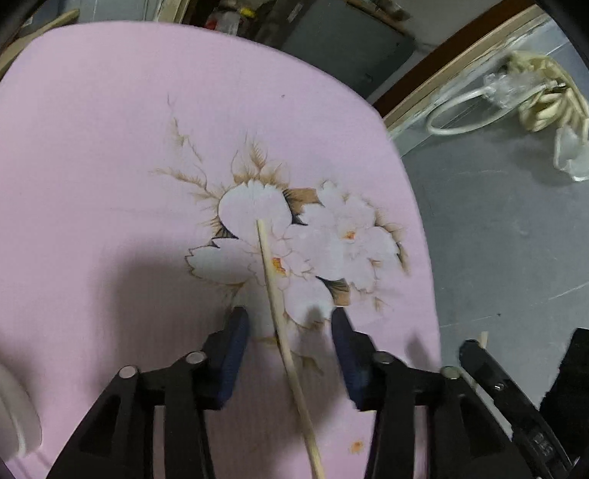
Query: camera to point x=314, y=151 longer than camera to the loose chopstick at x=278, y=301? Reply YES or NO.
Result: YES.
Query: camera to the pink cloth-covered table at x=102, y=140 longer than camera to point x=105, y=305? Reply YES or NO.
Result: YES.
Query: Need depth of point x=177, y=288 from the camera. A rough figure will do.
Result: The depth of point x=177, y=288 is 10 cm.
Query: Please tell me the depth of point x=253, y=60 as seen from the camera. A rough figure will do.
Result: Point x=253, y=60 has a depth from the camera of 18 cm.
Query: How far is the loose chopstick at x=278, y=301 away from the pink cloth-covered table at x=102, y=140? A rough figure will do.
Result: Taking depth into account, the loose chopstick at x=278, y=301 and the pink cloth-covered table at x=102, y=140 are 15 cm apart.
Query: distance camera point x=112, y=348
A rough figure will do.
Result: Point x=112, y=348 is at a depth of 7 cm.
